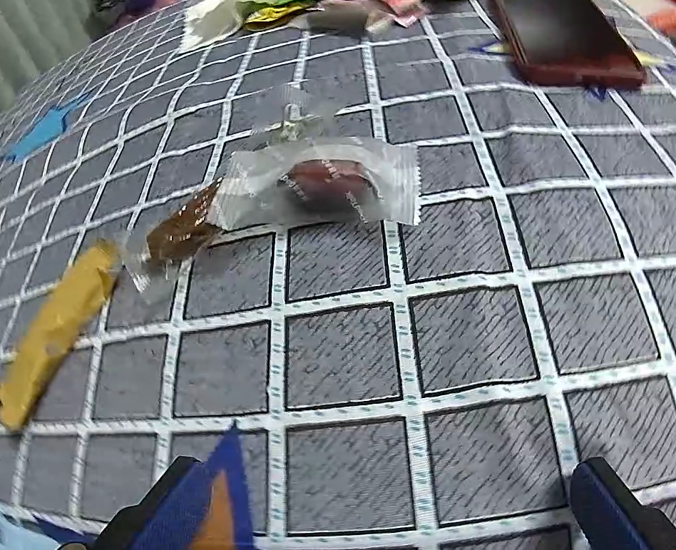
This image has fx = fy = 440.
The point at (520, 79) from the point at (109, 58), distance, in inches? Number only.
=> 17.5
Under 6 inches from the camera, the point at (587, 504)?
=> Yes
quick q: the point at (109, 58) farther from cam than the point at (355, 419)?
=> Yes
8.7 inches — is the point at (200, 482) closer than that to the camera?
=> Yes
In this picture, how far from the camera is the point at (520, 79), in inches? Number only.
=> 7.8
Depth-wise, the point at (385, 474) or the point at (91, 121): which comes first?
=> point at (385, 474)
